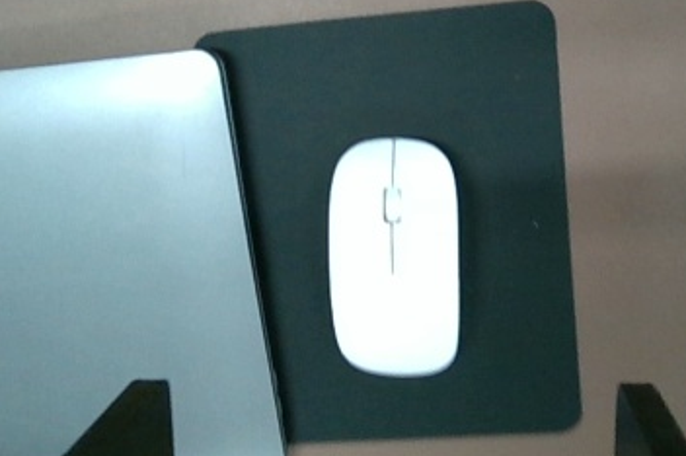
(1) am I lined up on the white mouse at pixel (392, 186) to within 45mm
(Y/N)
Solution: Y
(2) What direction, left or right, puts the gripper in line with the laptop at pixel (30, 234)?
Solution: left
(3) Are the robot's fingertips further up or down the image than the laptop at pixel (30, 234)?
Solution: down
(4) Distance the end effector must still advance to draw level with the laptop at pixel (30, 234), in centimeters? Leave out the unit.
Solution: 18.9
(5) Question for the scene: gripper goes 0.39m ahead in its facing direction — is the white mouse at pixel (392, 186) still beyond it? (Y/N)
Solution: N
